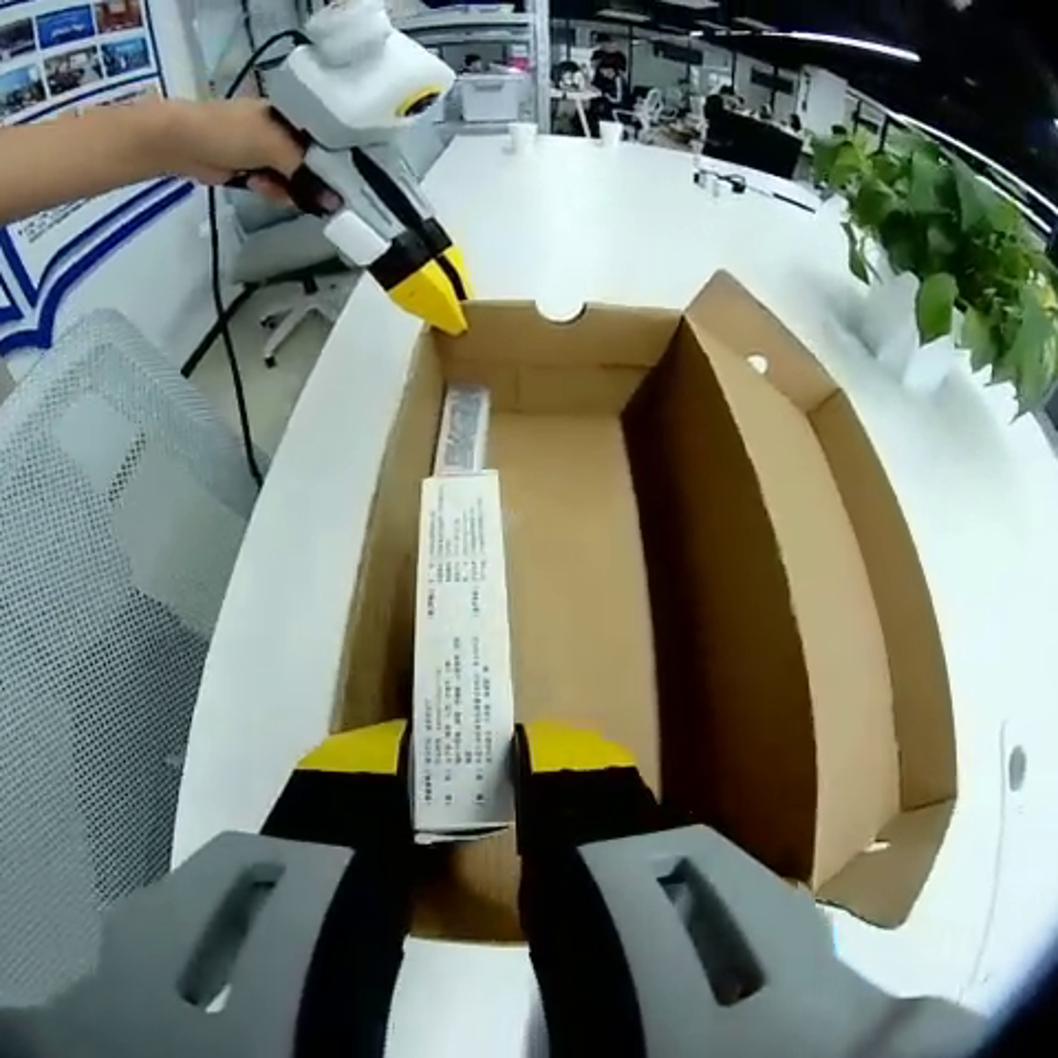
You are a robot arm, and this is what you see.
<question>Does the carton have a width larger than 1cm? Answer yes or no.</question>
<answer>yes</answer>
<question>Compute the depth of the carton in camera coordinates. (in centimeters) Roughly is fine. Leave out the unit.</question>
<answer>12</answer>
